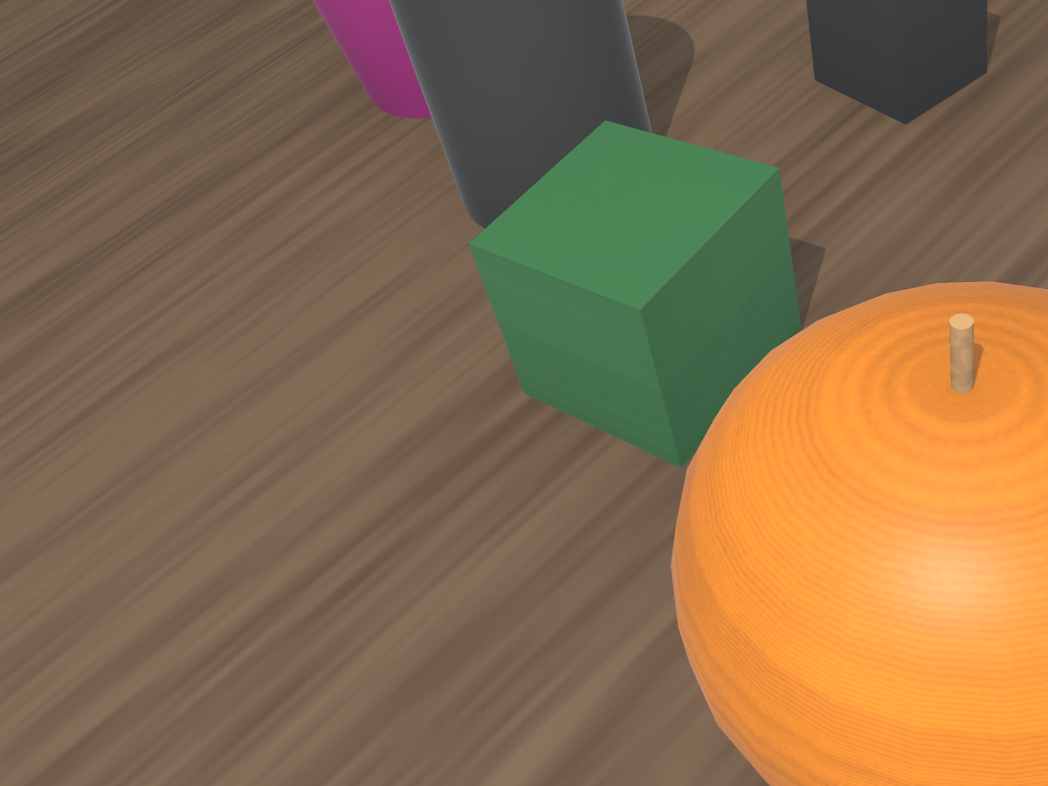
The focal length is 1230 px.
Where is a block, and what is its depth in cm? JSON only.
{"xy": [642, 284], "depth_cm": 21.4}
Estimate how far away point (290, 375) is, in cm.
28.8
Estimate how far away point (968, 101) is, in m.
0.29
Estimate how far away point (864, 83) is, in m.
0.30
